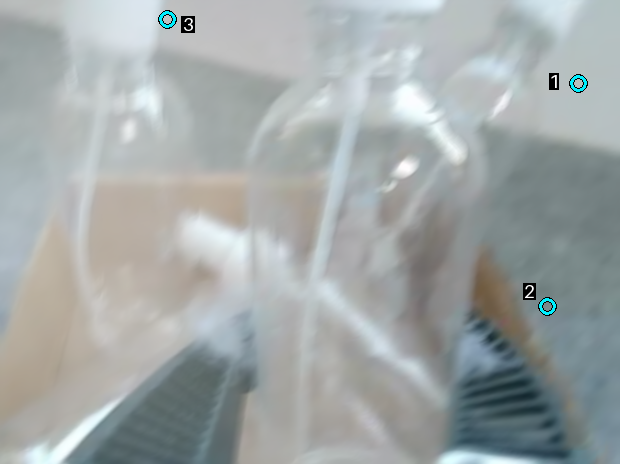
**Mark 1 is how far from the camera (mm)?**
It's roughly 326 mm from the lens.

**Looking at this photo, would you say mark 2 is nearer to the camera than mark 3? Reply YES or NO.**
YES

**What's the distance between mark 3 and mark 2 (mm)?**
Roughly 285 mm.

